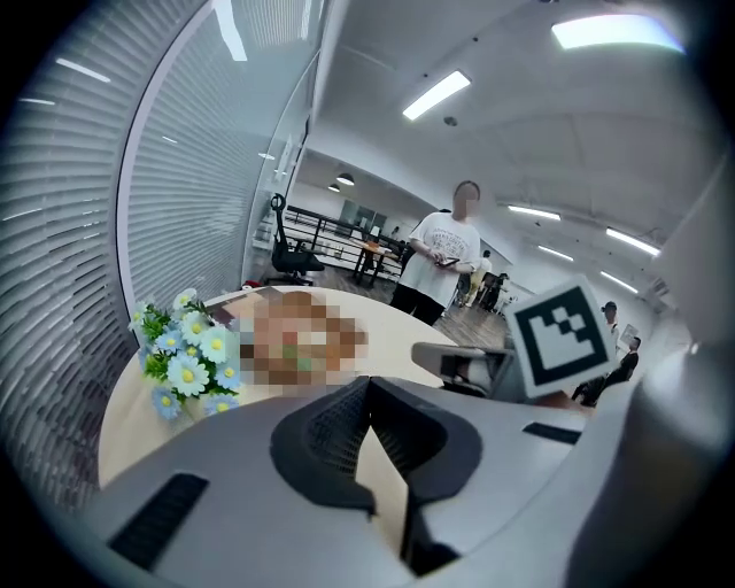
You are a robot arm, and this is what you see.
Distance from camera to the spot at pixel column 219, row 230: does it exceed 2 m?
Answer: no
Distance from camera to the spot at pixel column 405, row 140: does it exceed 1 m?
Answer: yes
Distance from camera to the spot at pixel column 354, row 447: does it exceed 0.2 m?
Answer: no
